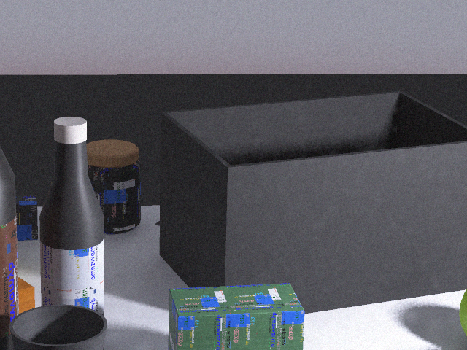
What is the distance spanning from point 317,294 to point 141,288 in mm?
194

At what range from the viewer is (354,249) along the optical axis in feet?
4.75

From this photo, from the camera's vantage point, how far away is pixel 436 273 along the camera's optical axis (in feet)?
4.92

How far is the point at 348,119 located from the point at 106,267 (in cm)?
32.9

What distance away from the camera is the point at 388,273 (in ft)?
4.84

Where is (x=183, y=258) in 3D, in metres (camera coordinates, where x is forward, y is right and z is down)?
(1.516, -0.054, 0.091)

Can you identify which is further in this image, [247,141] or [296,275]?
[247,141]

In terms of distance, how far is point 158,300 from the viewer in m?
1.48

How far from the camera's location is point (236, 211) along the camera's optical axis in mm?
1382

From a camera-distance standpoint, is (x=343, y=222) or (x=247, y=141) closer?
(x=343, y=222)

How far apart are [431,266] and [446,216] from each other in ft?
0.19

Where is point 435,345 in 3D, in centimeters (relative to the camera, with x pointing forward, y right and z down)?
(138.7, 20.0, 17.0)

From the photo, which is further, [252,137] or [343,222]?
[252,137]

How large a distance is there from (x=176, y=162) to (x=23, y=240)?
234 mm

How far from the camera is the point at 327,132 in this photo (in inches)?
63.77

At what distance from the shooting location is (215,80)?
19.445 ft

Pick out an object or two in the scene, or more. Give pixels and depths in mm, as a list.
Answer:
- jar [116, 183]: 1624 mm

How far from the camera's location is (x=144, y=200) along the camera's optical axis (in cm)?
450.5
